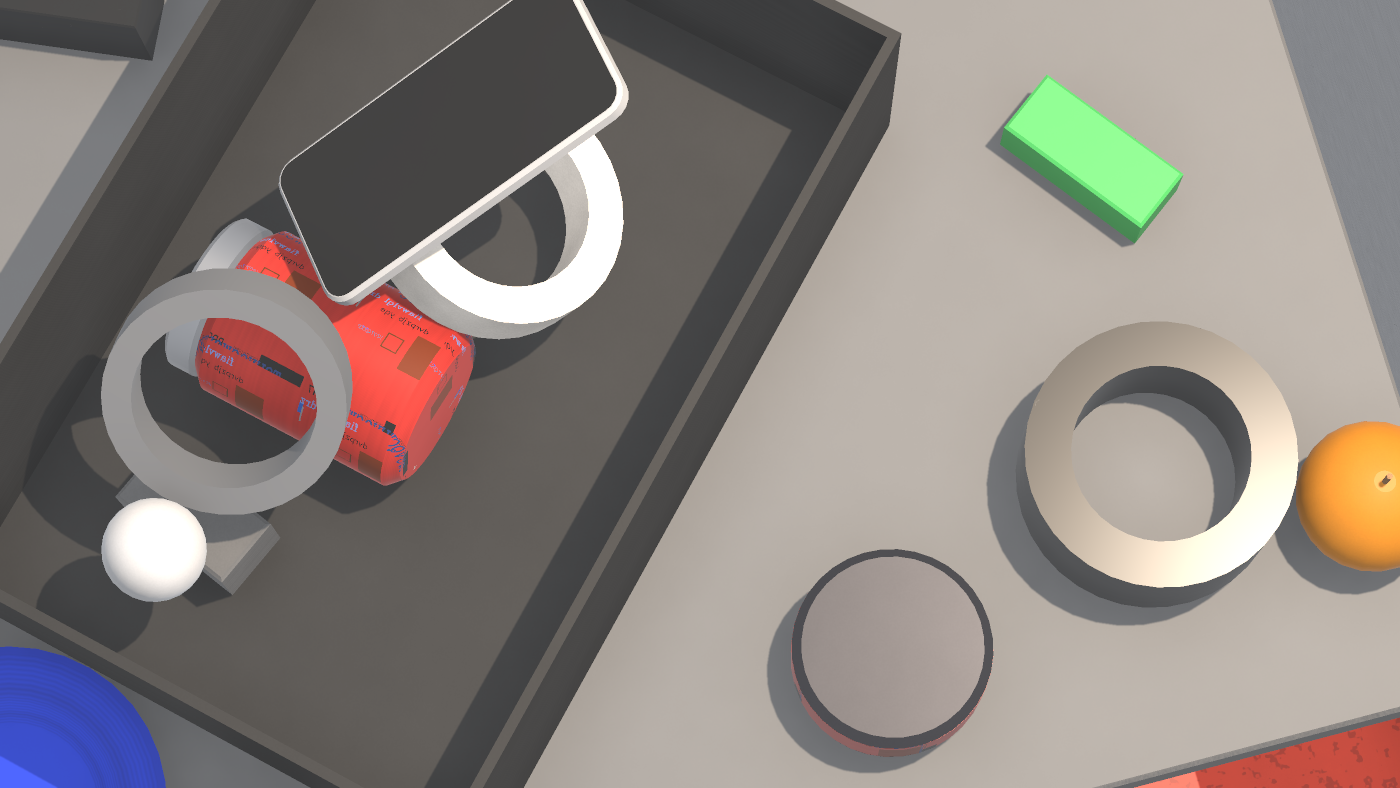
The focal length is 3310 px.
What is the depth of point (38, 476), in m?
1.447
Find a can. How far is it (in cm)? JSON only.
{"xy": [891, 652], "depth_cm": 139.1}
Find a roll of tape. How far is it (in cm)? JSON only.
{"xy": [194, 471], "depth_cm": 137.5}
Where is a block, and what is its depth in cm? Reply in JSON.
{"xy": [1090, 158], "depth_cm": 145.0}
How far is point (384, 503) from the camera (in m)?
1.442
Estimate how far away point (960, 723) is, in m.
1.388
